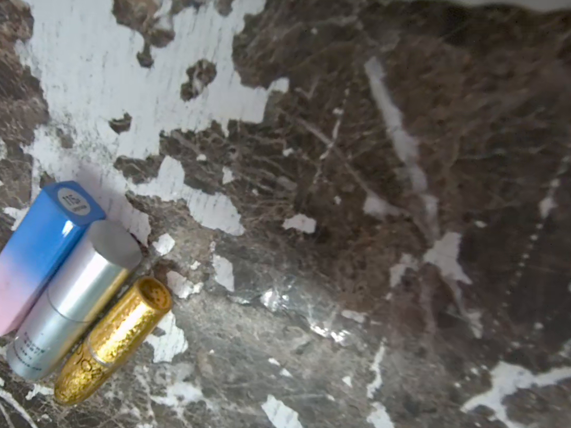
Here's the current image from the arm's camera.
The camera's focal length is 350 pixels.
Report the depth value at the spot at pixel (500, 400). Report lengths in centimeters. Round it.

Approx. 14 centimeters.

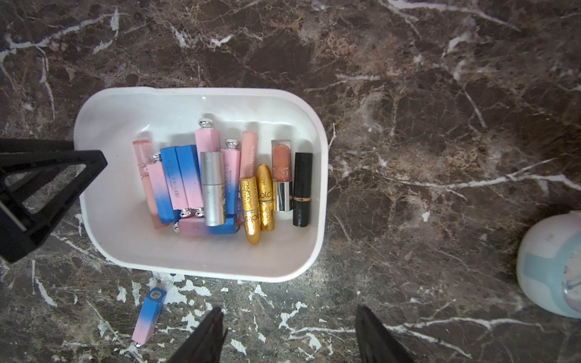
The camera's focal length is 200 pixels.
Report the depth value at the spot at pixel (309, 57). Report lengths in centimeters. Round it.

Approx. 23 centimeters.

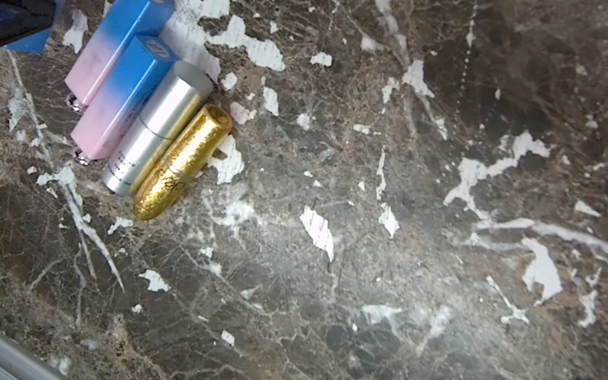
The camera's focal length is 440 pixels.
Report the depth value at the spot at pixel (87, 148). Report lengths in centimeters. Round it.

Approx. 26 centimeters.

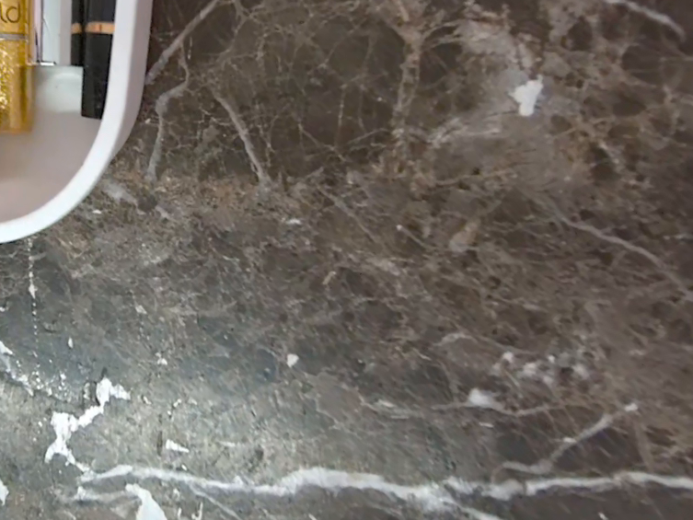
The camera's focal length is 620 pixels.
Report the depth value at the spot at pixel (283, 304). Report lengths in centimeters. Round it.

Approx. 25 centimeters.

